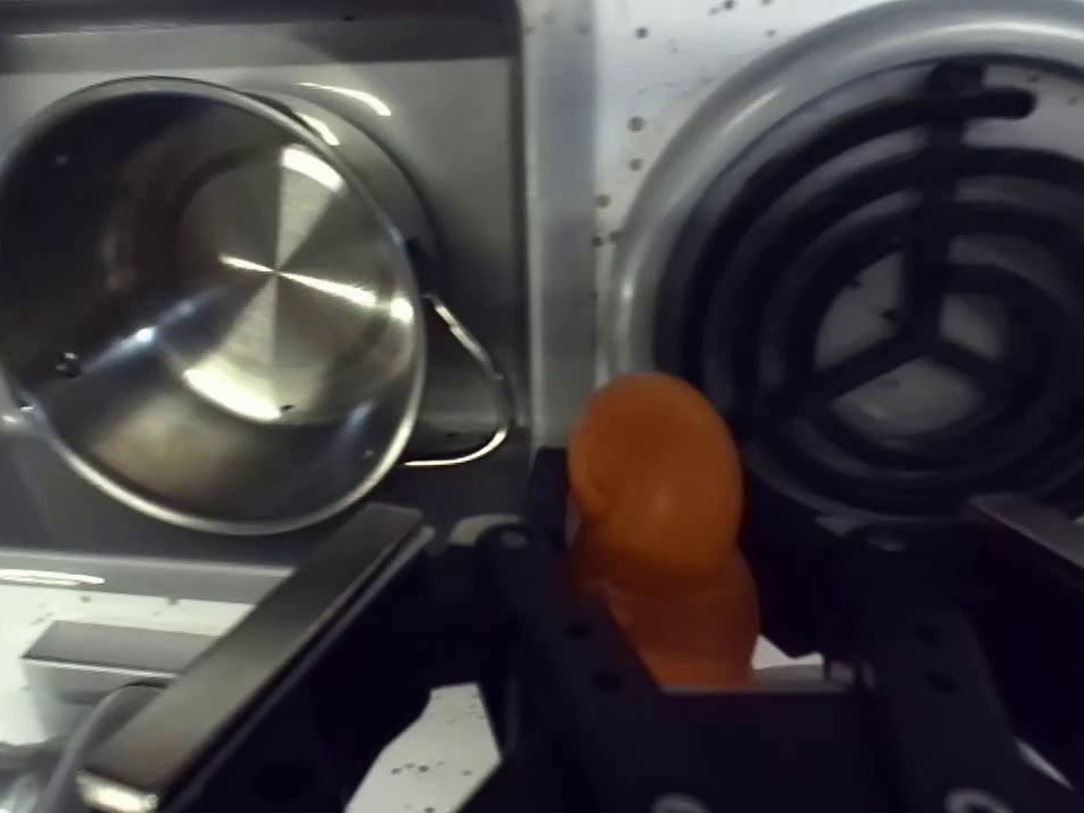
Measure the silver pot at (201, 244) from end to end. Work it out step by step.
Physical size ≈ 12.7 cm
Opposite edges: (54, 104), (372, 488)
Size in the image = √((372 - 54)² + (488 - 104)²) = 499 px
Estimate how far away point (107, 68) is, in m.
0.27
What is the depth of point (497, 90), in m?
0.24
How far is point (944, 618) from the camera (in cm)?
9.7
